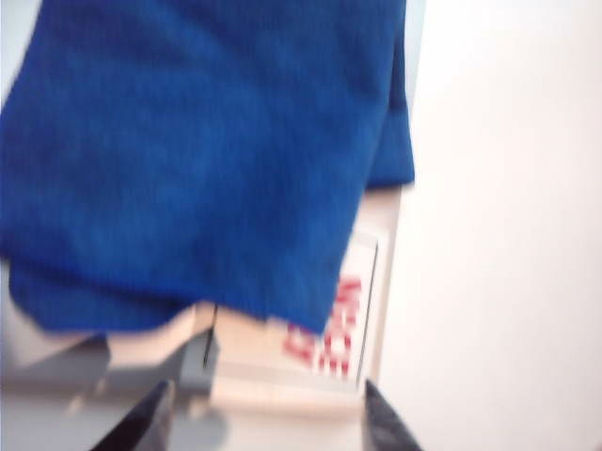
- The point at x=230, y=402 — depth, in cm?
= 20.8
- Checking: how far is the point at x=588, y=399 from my camera right now, in cm?
= 28.9
- Which sits further from the lens, the point at x=279, y=430 or the point at x=105, y=361?
= point at x=279, y=430
- Can you tell me whether the point at x=36, y=266 or the point at x=504, y=31 is closer to the camera?
= point at x=36, y=266
- Depth reading at the point at x=562, y=356, in cm?
= 28.7
- The point at x=36, y=266 from the point at x=588, y=399, distance, in cm?
= 33.4
- How far from the point at x=279, y=430 is the point at x=230, y=402, in cm?
= 2.9
